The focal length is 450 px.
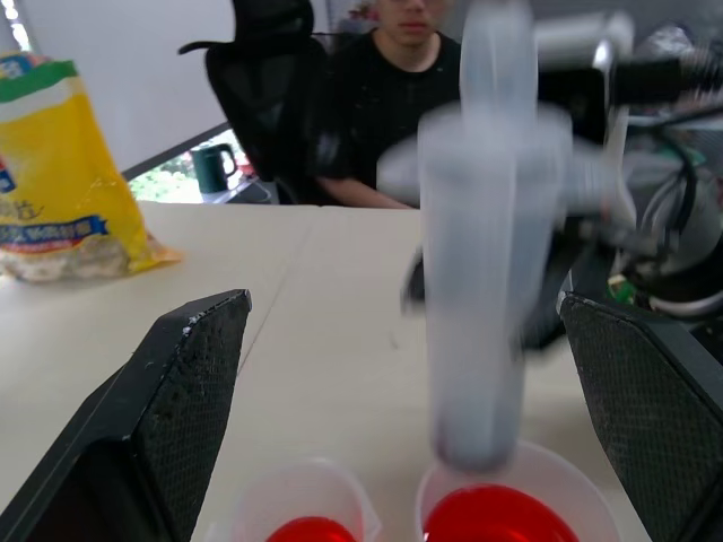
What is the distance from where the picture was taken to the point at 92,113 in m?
0.482

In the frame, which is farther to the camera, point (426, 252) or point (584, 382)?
point (426, 252)

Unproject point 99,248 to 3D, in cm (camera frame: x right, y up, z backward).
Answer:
(-31.1, 3.1, -53.3)

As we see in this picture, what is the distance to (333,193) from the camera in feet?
3.534

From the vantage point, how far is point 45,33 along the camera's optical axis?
2.816ft

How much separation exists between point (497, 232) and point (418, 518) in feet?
0.499

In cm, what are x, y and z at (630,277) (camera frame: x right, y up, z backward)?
(19.2, -0.2, -31.0)

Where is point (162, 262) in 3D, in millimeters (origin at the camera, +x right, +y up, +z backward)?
(-260, 16, -589)

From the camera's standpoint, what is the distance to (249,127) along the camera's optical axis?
40.19 inches

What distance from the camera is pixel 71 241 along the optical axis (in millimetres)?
511

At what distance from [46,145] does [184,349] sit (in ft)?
1.696

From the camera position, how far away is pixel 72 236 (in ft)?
1.669

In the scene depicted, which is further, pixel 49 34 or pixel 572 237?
pixel 49 34

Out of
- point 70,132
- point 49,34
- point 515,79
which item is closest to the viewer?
point 515,79

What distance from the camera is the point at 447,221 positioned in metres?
0.118

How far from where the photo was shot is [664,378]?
0.220ft

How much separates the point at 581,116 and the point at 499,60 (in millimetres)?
85

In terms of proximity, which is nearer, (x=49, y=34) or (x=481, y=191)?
(x=481, y=191)

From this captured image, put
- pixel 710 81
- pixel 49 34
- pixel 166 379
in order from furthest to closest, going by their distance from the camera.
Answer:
1. pixel 49 34
2. pixel 710 81
3. pixel 166 379

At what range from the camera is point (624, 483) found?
0.076 meters

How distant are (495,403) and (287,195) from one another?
40.39 inches

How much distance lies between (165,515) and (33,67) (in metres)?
0.541
